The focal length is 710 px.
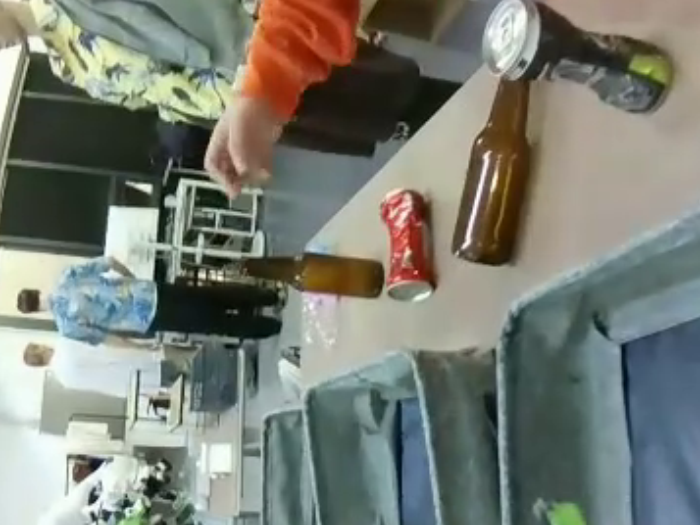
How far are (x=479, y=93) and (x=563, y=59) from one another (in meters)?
0.309

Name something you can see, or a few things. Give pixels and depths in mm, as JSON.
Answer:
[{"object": "dark can", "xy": [573, 51], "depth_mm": 432}]

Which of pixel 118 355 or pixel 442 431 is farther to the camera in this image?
pixel 118 355

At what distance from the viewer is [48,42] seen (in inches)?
62.57

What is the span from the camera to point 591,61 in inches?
17.37

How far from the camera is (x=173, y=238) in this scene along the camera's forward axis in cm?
519.5

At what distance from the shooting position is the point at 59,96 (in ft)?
19.347

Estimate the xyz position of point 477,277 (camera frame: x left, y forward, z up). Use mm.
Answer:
(-127, 698, -14)

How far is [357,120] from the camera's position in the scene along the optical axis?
1703 mm

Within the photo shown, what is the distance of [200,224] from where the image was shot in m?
5.318

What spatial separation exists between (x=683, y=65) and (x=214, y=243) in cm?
500.2

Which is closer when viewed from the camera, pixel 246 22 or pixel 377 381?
pixel 377 381

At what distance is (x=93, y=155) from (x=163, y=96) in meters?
4.602

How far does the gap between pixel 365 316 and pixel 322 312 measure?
19.0cm

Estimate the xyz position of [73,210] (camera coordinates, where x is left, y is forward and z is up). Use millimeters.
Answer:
(2353, 5745, 473)

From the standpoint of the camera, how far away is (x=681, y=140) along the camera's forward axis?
44.6 centimetres

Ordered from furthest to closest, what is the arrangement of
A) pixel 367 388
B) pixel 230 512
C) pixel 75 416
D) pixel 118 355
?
pixel 75 416 → pixel 118 355 → pixel 230 512 → pixel 367 388

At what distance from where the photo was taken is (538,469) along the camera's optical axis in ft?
1.518
